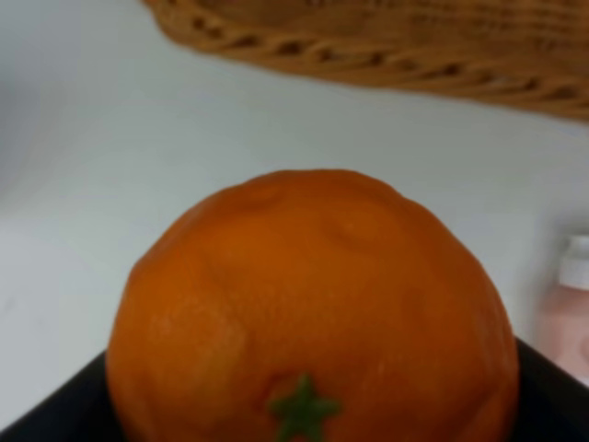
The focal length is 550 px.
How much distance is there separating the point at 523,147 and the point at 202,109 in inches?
5.68

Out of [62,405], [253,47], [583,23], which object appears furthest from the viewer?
[583,23]

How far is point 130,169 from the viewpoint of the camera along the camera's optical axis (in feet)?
0.841

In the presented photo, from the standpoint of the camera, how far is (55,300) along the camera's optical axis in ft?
0.861

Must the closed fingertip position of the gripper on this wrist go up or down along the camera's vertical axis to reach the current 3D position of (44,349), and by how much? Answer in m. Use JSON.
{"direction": "down", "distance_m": 0.028}

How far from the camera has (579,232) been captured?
0.820 feet

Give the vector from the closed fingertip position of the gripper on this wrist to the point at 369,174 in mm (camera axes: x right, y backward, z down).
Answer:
(30, -132, -54)

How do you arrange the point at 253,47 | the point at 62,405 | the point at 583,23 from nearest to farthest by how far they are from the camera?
the point at 62,405 < the point at 253,47 < the point at 583,23

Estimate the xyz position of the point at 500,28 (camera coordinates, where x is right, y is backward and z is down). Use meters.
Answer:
(0.085, -0.230, -0.081)

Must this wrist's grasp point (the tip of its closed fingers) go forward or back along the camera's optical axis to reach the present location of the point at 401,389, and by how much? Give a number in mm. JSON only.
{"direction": "back", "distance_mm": 38}

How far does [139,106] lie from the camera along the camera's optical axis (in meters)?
0.254

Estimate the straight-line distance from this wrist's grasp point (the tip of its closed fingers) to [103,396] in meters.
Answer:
0.045

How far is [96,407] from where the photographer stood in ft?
0.360

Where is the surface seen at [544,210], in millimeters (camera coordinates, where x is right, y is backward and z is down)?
(112, -249, -7)

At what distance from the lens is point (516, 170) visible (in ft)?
0.816

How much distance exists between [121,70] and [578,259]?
21.9 cm

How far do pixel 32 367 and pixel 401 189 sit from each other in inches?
7.59

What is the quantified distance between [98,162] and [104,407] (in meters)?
0.163

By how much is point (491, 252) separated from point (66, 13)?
220mm

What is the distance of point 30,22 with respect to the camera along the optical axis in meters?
0.253

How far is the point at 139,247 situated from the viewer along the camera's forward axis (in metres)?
0.259

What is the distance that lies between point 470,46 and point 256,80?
0.098 meters

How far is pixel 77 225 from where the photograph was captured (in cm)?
25.9

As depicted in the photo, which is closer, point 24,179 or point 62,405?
point 62,405

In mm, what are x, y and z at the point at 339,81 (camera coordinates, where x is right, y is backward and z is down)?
(15, -183, -47)

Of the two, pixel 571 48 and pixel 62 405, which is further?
pixel 571 48

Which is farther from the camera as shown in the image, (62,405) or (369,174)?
(369,174)
